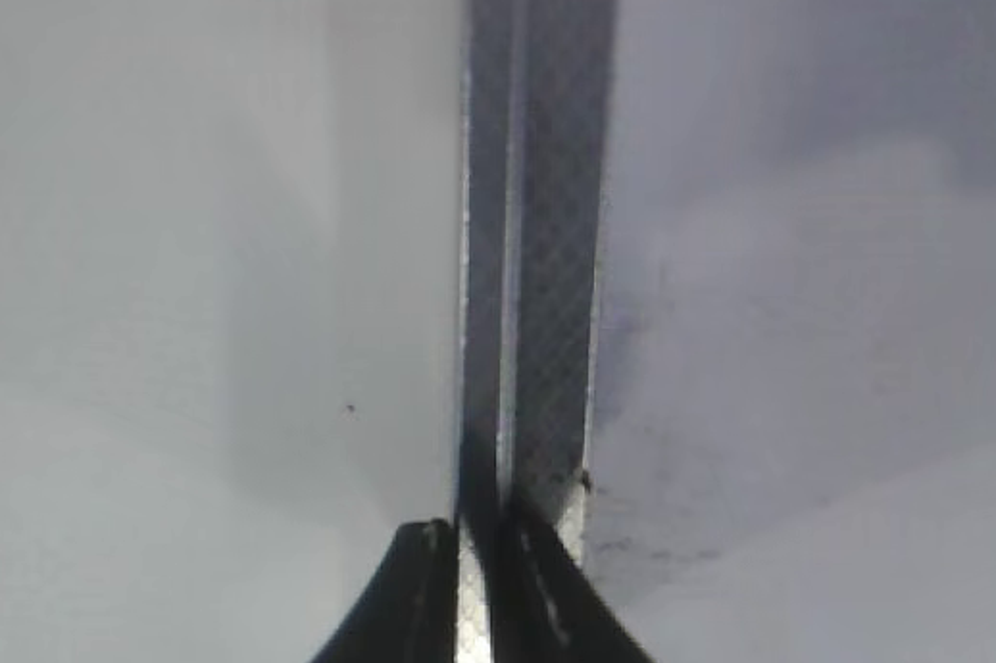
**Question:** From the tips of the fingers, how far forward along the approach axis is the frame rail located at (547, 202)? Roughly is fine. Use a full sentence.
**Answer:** Measured along the approach axis, the fingertips are short of the frame rail located at (547, 202) by 2 centimetres.

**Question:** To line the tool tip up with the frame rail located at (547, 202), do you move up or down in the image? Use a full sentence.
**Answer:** To aim directly at the frame rail located at (547, 202), the end effector must shift, in its own camera frame, up.

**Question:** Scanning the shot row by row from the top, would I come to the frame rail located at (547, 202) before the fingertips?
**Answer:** Yes.

